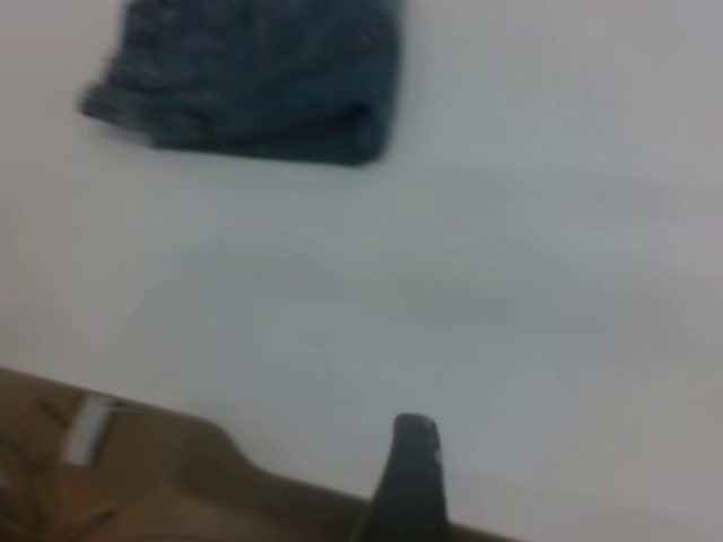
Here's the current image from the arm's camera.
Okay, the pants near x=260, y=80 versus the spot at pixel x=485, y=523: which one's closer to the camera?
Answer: The spot at pixel x=485, y=523.
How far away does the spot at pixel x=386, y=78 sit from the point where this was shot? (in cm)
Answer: 59.3 cm.
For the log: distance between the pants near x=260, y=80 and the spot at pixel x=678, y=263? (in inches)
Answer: 14.8 in.
